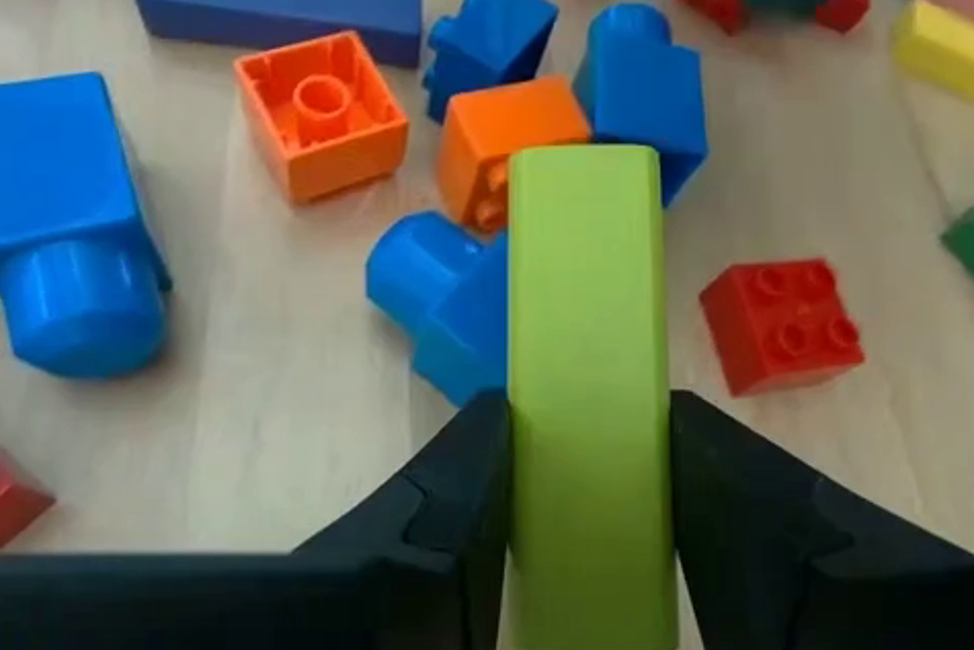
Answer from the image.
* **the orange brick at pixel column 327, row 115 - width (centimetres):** 3.4
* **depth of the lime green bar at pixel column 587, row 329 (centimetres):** 9.8
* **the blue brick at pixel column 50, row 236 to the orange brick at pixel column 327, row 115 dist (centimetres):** 6.5
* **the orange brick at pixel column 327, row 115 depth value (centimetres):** 16.1
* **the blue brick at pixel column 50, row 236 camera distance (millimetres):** 124
